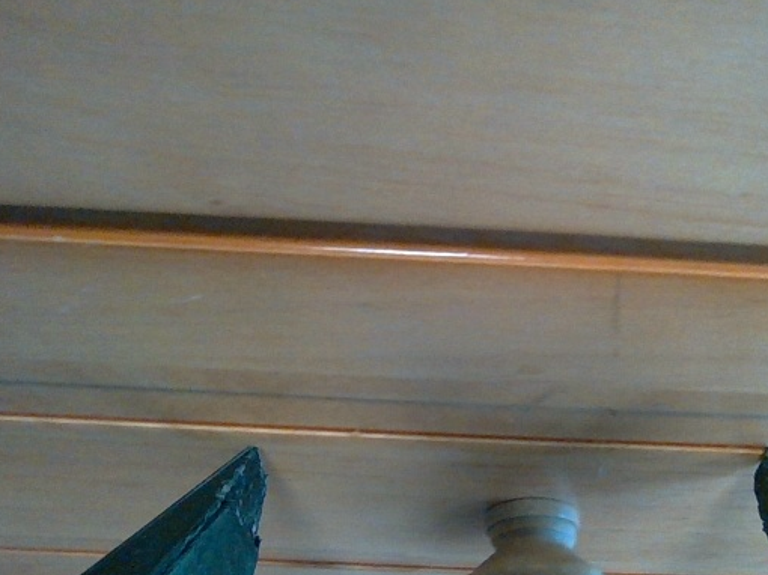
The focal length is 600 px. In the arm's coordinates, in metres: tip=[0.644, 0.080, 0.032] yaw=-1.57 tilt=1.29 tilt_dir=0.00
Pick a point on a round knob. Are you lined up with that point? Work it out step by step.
Round knob: pixel (533, 571)
Spot straight below the gripper: (495, 462)
Gap right in the picture ~ 0.008 m
Gap up in the picture ~ -0.011 m
Picture right, in the arm's axes = (cos(yaw), sin(yaw)) = (cos(-1.57), sin(-1.57)) = (0.001, -1.000)
Picture up, in the arm's axes = (-sin(yaw), cos(yaw)) = (1.000, 0.001)
Move = gap right * picture right + gap up * picture up = 0.008 * (0.001, -1.000) + (-0.011) * (1.000, 0.001) = (-0.011, -0.008) m
Goal = tip + move = (0.644, 0.080) + (-0.011, -0.008) = (0.633, 0.072) m
Length of the move = sqrt((-0.011)**2 + (-0.008)**2) = 0.014 m
Lined up (within 0.02 m)? 0.014 < 0.02, so yes
